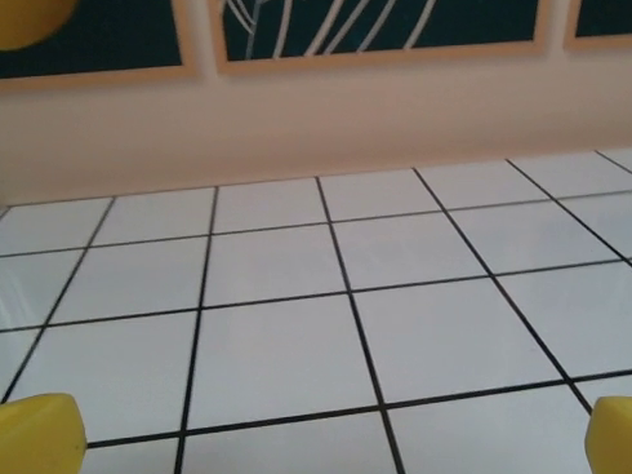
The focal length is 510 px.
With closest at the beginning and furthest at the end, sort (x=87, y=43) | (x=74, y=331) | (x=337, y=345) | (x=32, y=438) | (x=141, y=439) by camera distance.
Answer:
(x=32, y=438), (x=141, y=439), (x=337, y=345), (x=74, y=331), (x=87, y=43)

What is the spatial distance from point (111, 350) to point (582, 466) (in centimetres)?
25.7

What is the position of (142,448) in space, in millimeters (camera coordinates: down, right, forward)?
(101, -83, 244)

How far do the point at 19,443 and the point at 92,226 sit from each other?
1.315 feet

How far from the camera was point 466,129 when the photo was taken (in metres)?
0.544

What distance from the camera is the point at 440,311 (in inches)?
12.62

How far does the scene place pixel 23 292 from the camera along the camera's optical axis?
367 mm

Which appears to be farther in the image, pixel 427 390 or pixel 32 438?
pixel 427 390

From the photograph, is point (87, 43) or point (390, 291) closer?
point (390, 291)

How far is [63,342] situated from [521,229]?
13.35 inches

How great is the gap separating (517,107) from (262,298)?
36.5 centimetres

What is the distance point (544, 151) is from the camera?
1.849ft

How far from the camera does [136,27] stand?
0.469m

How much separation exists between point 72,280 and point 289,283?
16.1 centimetres

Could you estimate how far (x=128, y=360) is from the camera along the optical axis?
29.8 centimetres

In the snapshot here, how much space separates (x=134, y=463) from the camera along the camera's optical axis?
0.238 m

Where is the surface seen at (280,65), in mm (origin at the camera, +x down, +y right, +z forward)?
(-167, -34, 497)

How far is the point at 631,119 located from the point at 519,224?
0.266 metres

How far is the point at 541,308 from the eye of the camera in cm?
31.7

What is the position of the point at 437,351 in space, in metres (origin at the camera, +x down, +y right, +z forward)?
(0.065, 0.070, 0.289)

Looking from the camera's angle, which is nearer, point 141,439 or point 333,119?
point 141,439

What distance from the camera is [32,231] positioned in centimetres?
45.0

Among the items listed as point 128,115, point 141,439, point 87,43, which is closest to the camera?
point 141,439
